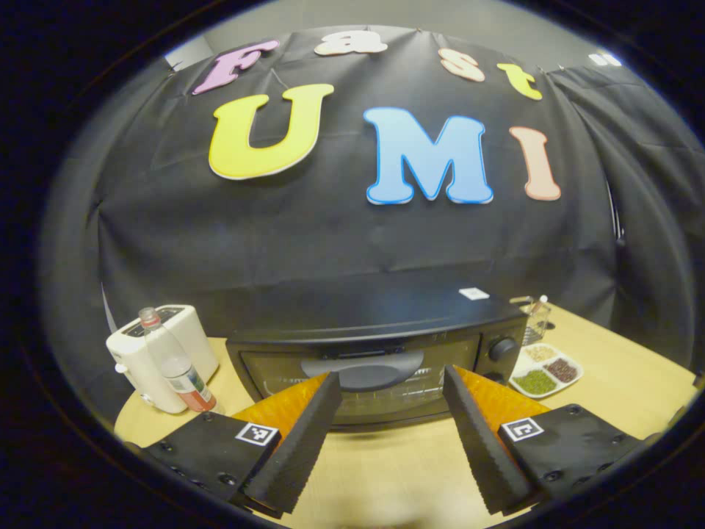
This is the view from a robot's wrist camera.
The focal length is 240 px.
Q1. Is the distance from the camera to the surface at column 253, row 148 greater than the distance to the electric oven located at column 374, row 353?
A1. Yes

Q2. Could you estimate how far the surface at column 440, row 325 is from the camera? (Unit: centimetres)
A2. 21.8 cm

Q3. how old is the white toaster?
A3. Can't tell its age from a photo.

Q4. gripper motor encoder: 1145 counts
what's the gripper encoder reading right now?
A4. 1145 counts

Q5. Distance of the electric oven located at column 374, row 353 relative to the surface at column 271, row 132? (Unit: centimetres)
A5. 64.2 cm

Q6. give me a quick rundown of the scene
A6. A gripper with two black and orange jaws is facing a light wooden table with a black oven in the middle. A white toaster and a bottle are on the left, and a divided white tray of small food pieces is on the right. Behind it all is a black curtain with big colourful letters on it.

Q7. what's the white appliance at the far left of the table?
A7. It's a toaster.

